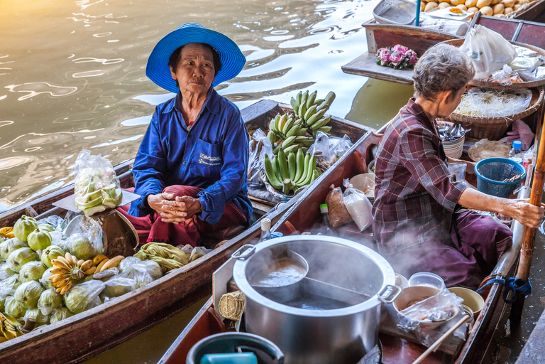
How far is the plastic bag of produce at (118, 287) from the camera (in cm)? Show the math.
Endpoints: (102, 292), (134, 282)
Real size: about 19.2 cm
Size in the image = sqrt((134 - 102)^2 + (292 - 282)^2) = 34 px
Focal length: about 440 px
Distance = focal length * real size / size in the image = 440 * 19.2 / 34 = 248.5 cm
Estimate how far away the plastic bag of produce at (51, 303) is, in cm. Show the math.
Endpoints: (38, 307), (59, 294)
Real size: about 14.3 cm
Size in the image = sqrt((59 - 38)^2 + (307 - 294)^2) = 25 px
Distance = focal length * real size / size in the image = 440 * 14.3 / 25 = 251.7 cm
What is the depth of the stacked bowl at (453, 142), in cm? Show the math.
Endpoints: (454, 122), (454, 158)
Real size: about 30.3 cm
Size in the image = 158 - 122 = 36 px
Distance = focal length * real size / size in the image = 440 * 30.3 / 36 = 370.3 cm
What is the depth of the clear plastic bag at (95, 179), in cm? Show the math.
Endpoints: (88, 150), (88, 216)
Real size: about 39.7 cm
Size in the image = 216 - 150 = 66 px
Distance = focal length * real size / size in the image = 440 * 39.7 / 66 = 264.7 cm
